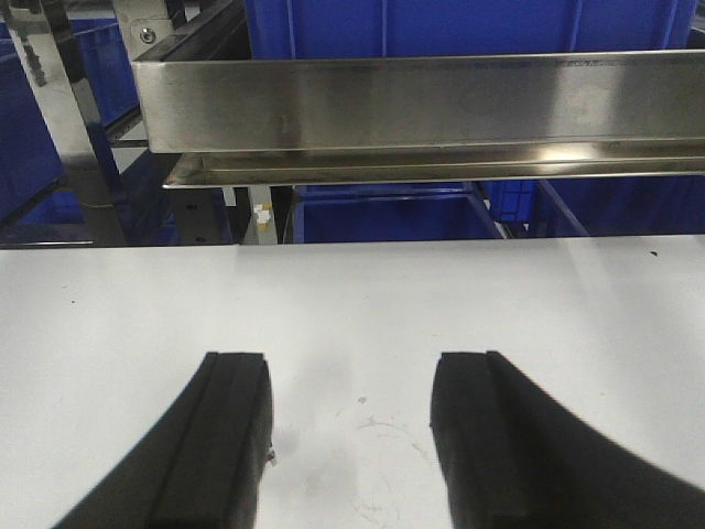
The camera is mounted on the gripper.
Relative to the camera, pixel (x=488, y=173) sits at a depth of 47.5 centimetres.
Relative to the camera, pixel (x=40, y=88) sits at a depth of 49.8 centimetres.
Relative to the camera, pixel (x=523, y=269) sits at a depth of 48.0 centimetres.
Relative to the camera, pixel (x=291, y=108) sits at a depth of 40.6 centimetres.
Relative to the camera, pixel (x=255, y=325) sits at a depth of 43.0 centimetres.
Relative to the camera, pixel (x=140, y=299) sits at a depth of 45.2 centimetres.
